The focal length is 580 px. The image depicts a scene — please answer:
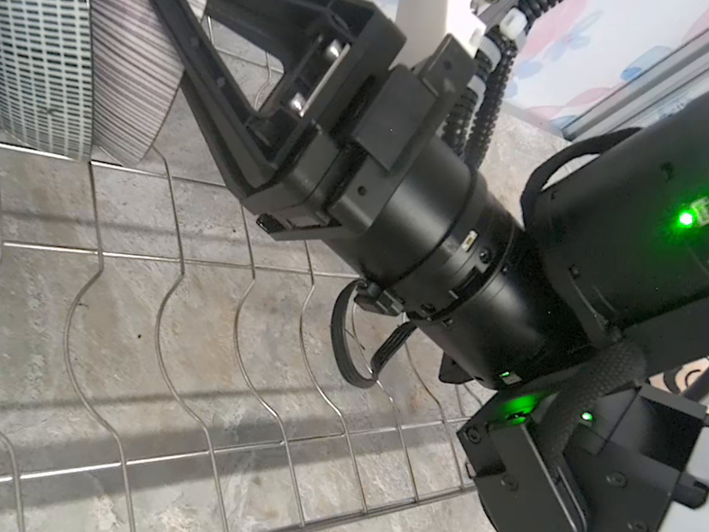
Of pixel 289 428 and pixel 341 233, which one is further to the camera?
pixel 289 428

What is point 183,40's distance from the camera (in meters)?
0.20

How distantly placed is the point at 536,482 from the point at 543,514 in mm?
13

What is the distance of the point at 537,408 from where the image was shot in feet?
0.71

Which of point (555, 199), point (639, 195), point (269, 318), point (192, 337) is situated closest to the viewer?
point (639, 195)

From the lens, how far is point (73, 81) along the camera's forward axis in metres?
0.19

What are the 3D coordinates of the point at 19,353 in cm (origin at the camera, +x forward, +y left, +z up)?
(23.2, 14.6, -3.5)

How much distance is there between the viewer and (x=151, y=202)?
30.8 centimetres

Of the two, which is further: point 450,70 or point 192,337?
point 192,337

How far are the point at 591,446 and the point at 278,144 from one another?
150mm

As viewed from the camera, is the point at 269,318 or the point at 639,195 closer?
the point at 639,195

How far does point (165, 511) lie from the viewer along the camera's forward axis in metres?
0.25

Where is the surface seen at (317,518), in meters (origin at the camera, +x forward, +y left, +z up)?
(0.300, 0.021, -0.129)

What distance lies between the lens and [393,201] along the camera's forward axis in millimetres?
196

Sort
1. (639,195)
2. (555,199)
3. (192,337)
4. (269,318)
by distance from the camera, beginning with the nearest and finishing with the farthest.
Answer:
1. (639,195)
2. (555,199)
3. (192,337)
4. (269,318)

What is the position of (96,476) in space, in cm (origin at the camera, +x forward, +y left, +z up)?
(23.3, 11.3, -8.6)

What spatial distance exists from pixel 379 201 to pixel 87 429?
162 millimetres

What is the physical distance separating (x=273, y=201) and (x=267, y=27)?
2.61 inches

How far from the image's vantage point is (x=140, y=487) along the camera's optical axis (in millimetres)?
243

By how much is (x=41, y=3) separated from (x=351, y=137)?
0.10m

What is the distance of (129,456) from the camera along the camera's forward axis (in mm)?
246

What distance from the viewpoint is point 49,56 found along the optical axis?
0.595 feet

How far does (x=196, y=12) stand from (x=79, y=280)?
13.0 cm
